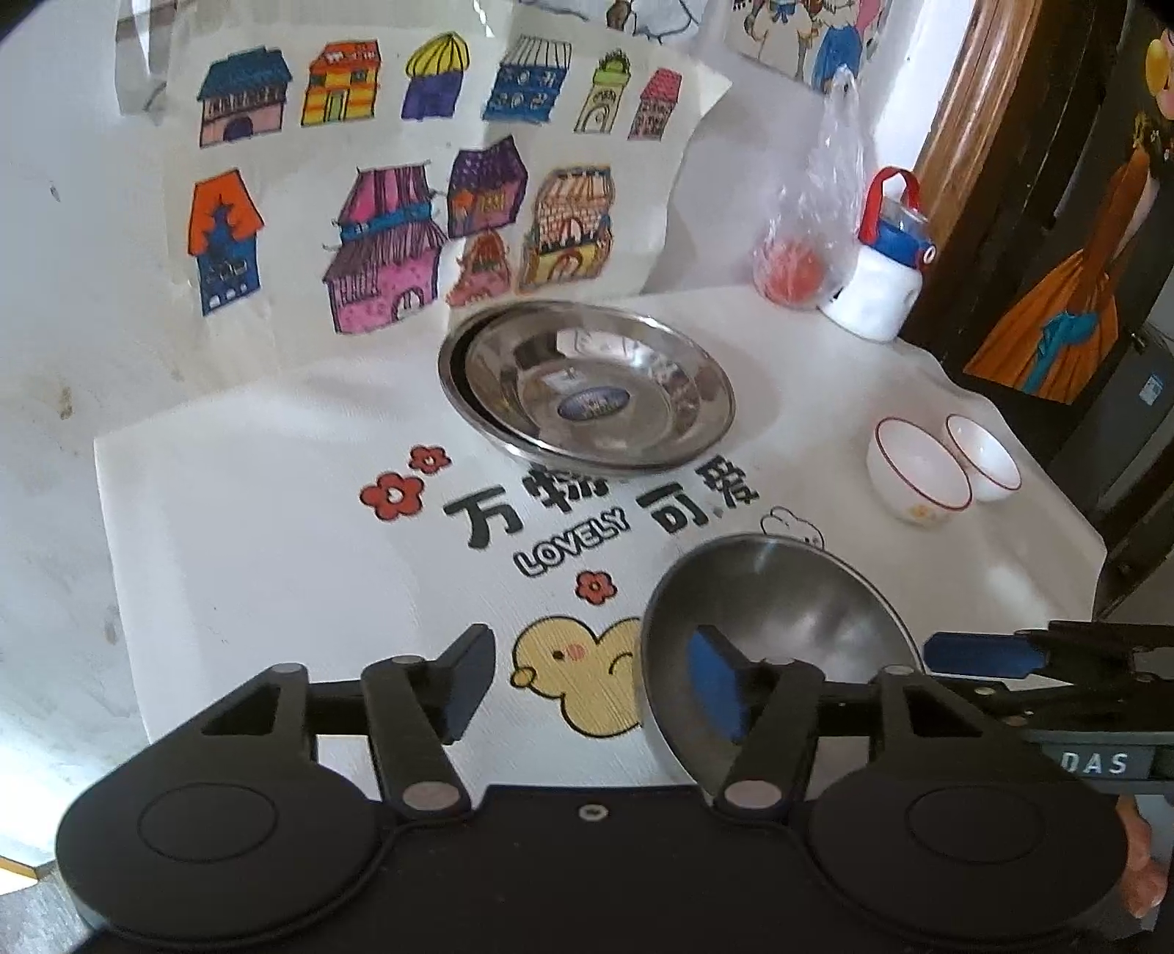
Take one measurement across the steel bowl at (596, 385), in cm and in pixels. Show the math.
Real span ~ 15.4 cm
Edge pixels: (465, 355), (731, 423)
Span in the image = sqrt((731 - 465)**2 + (423 - 355)**2) = 275 px
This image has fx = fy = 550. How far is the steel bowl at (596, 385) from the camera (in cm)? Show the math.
Distance from the camera = focal length * real span / span in the image = 550 * 15.4 / 275 = 30.8 cm
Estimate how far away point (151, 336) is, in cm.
21.7
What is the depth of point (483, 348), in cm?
30.8
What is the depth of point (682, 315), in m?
0.451
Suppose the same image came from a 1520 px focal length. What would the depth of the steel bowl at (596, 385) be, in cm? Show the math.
Distance from the camera = focal length * real span / span in the image = 1520 * 15.4 / 275 = 85.1 cm
